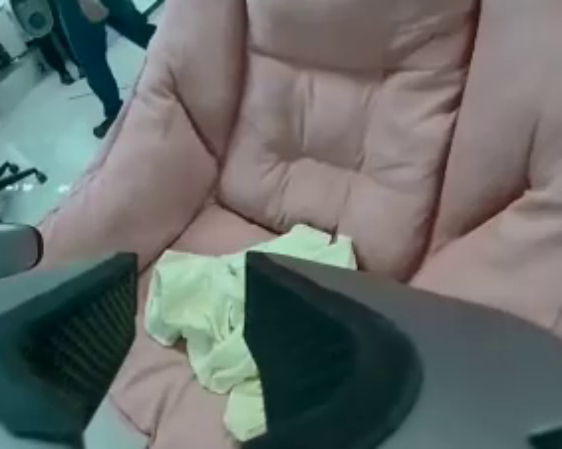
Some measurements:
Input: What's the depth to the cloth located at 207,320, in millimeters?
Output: About 439 millimeters
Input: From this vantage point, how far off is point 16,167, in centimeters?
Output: About 149.1 centimeters
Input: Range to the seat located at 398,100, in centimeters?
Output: About 37.8 centimeters
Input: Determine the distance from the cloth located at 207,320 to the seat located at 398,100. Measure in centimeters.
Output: About 39.3 centimeters
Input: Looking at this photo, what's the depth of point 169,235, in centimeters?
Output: About 50.7 centimeters
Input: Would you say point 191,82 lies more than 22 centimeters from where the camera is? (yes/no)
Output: Yes
